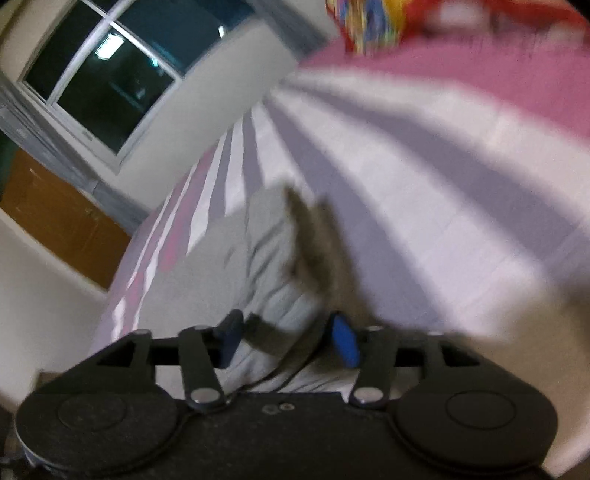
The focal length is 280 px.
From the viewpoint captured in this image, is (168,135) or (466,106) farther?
(168,135)

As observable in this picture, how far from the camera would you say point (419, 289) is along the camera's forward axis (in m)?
0.155

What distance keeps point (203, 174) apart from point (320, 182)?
25.88 inches

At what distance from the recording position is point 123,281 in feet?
2.879

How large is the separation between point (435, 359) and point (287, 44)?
6.792ft

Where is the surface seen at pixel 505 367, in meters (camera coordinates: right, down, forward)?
(0.101, 0.059, 0.093)

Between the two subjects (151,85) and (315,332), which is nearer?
(315,332)

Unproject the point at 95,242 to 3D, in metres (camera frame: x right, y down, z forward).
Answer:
(-1.793, 0.006, 2.025)

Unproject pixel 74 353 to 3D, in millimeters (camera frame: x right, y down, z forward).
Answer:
(-1906, 957, 1662)

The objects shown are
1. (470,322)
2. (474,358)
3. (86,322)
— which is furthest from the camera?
(86,322)

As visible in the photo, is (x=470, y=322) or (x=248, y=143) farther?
(x=248, y=143)

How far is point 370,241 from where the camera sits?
209 millimetres

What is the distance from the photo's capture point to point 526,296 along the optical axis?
0.104 metres

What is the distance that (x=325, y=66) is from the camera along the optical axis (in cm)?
72.6

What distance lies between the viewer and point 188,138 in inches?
72.37

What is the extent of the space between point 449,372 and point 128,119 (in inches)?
90.46

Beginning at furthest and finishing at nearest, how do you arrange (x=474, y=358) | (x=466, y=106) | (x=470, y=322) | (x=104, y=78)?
(x=104, y=78) > (x=466, y=106) > (x=470, y=322) > (x=474, y=358)

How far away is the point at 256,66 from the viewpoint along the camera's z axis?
1679 mm

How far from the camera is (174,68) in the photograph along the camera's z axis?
158.0cm

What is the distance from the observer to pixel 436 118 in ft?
0.789

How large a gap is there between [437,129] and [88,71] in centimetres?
238.5

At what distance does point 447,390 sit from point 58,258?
9.916 ft

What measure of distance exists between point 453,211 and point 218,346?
169mm
